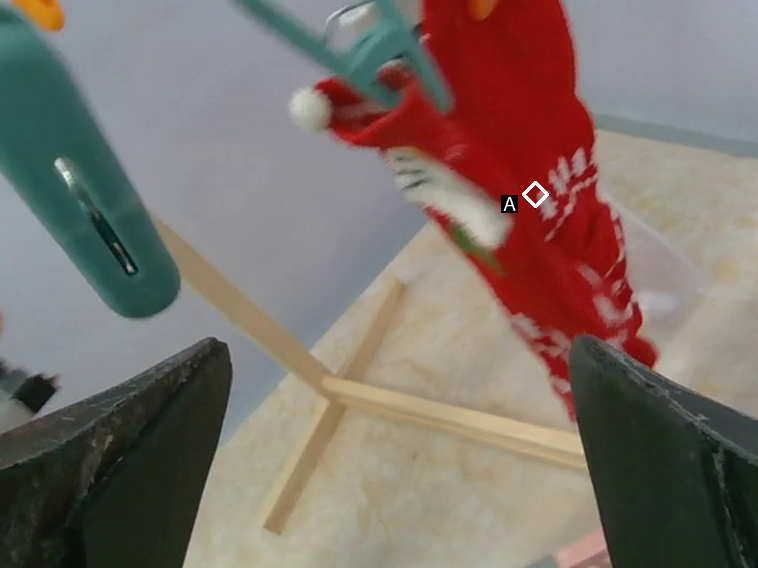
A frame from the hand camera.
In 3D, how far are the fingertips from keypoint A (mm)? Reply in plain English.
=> It measures 136 millimeters.
